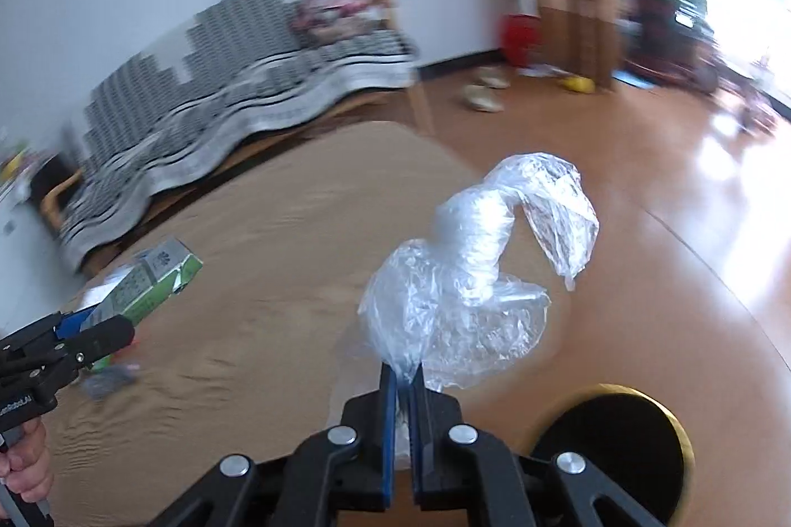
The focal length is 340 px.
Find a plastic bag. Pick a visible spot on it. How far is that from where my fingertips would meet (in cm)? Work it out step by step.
Where the fingertips would meet: at (403, 380), depth: about 12.9 cm
Plastic bag: at (441, 306), depth: about 11.8 cm
Ahead = object depth - fingertip depth = 11.8 - 12.9 = -1.1 cm
Right of the fingertips: about 1.3 cm
Down from the fingertips: about -2.9 cm
Total distance = sqrt(ahead^2 + right^2 + down^2) = sqrt((-1.1)^2 + 1.3^2 + (-2.9)^2) = 3.4 cm
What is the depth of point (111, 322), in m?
0.135
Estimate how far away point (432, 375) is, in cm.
11.7
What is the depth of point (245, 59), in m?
1.212
